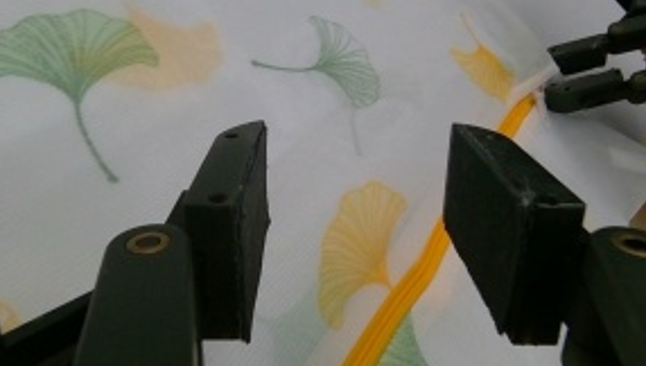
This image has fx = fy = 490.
### Need to know the nearer one: the orange zipper located at [396, 306] or the spot at pixel [227, 308].
the spot at pixel [227, 308]

### Let me know the depth of the spot at pixel [583, 80]. Measure in meters. Roughly is fine.
0.29 m

### How far is the spot at pixel [141, 254] from me, looking through this camera in meters? Roughly is fine.
0.07 m

